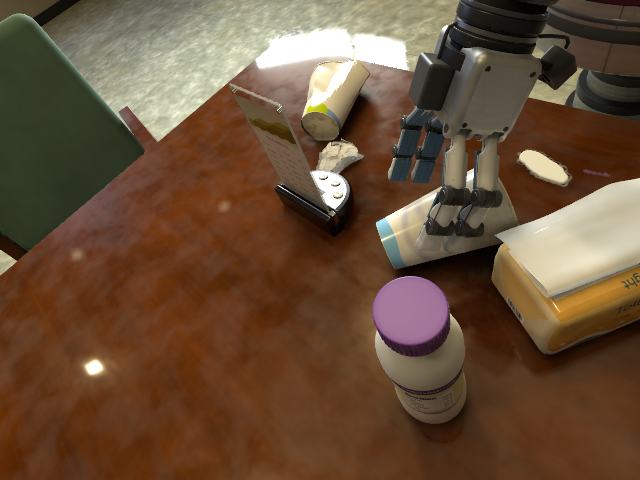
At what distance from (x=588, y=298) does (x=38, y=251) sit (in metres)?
0.80

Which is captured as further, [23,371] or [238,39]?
[238,39]

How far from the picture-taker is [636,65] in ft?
1.49

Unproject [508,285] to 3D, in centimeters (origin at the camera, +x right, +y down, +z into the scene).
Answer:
(17.5, 4.2, 35.7)

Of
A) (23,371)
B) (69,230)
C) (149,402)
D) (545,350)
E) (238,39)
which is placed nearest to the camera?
(545,350)

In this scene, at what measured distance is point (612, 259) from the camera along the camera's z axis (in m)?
0.30

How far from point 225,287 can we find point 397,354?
323 mm

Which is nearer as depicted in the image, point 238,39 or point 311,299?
point 311,299

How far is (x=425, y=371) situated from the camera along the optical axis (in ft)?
0.78

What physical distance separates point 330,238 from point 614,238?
29.6 centimetres

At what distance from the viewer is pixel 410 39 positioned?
2.06 meters

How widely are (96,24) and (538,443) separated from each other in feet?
15.85

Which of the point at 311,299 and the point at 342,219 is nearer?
the point at 311,299

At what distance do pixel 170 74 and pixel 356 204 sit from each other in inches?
104.91

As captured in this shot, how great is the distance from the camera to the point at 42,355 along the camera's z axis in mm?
540

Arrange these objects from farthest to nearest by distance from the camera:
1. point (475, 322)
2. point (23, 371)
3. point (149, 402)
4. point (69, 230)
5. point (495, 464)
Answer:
point (69, 230) > point (23, 371) > point (149, 402) > point (475, 322) > point (495, 464)

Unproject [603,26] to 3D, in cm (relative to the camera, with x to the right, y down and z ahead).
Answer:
(32.8, -24.7, 44.6)

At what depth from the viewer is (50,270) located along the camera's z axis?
0.64 m

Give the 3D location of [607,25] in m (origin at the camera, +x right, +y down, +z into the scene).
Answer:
(0.330, -0.246, 0.443)

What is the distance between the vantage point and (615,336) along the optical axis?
347mm

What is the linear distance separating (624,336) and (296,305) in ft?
1.06

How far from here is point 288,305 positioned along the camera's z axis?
1.532 feet

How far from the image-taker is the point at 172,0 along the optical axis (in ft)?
11.65
